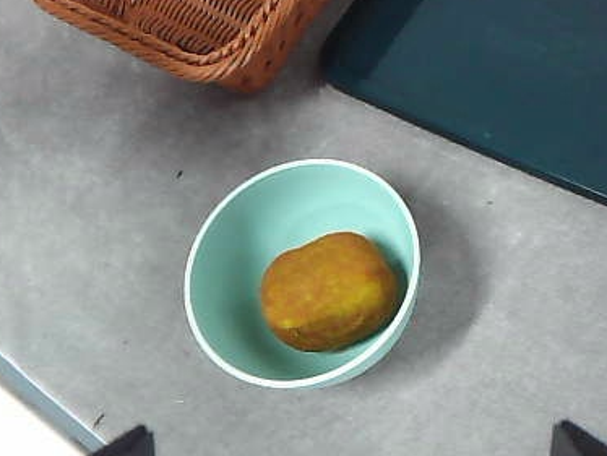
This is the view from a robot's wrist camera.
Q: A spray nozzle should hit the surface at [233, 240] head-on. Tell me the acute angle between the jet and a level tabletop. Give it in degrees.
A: 24°
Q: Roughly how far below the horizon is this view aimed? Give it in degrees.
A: 58°
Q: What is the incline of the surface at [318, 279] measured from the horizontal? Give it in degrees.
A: 3°
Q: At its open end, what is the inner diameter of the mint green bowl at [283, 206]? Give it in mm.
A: 113 millimetres
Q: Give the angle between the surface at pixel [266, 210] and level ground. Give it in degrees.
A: 65°
